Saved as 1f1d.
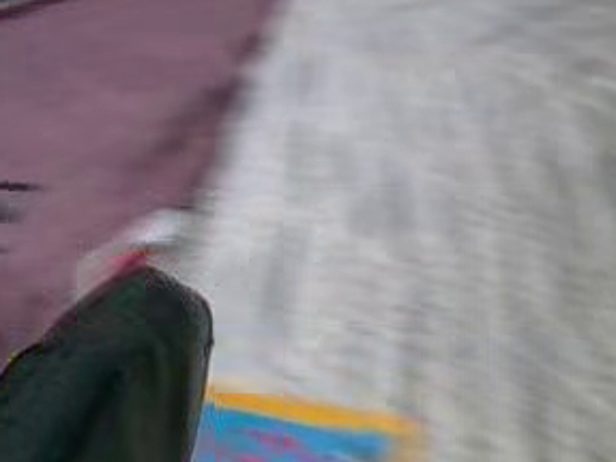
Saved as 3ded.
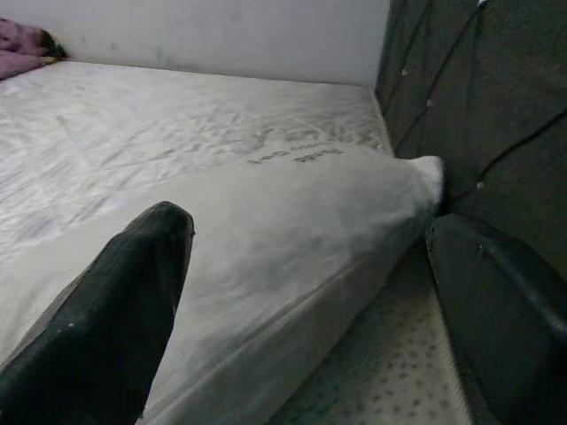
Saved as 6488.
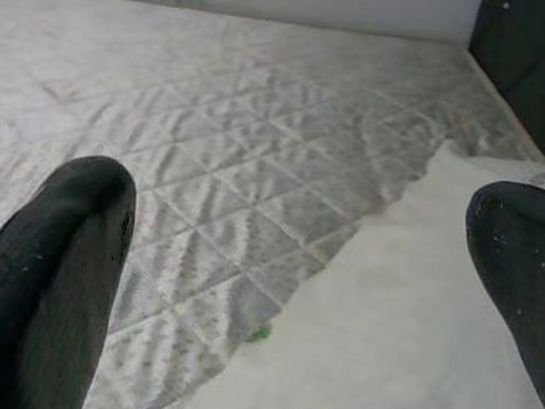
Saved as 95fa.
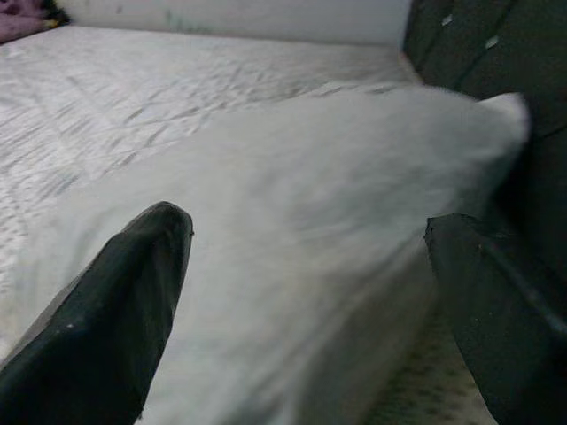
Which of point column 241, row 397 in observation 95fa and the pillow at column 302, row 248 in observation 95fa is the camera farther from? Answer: The pillow at column 302, row 248 in observation 95fa
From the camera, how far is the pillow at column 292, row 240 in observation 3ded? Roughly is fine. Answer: 37 centimeters
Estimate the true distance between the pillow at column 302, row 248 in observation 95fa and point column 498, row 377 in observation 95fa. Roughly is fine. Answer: 16 centimeters
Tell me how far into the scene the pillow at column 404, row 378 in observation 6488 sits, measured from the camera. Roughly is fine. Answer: 38 centimeters
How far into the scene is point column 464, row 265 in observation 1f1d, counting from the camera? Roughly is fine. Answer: 54 centimeters
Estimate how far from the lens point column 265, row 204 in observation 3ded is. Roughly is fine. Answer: 40 centimeters
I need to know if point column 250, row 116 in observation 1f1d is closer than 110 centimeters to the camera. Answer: Yep
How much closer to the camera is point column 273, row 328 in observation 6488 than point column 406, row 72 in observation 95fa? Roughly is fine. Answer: 59 centimeters
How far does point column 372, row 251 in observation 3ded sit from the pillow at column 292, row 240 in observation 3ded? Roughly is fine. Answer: 10 centimeters
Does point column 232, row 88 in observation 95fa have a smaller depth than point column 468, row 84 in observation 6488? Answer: Yep
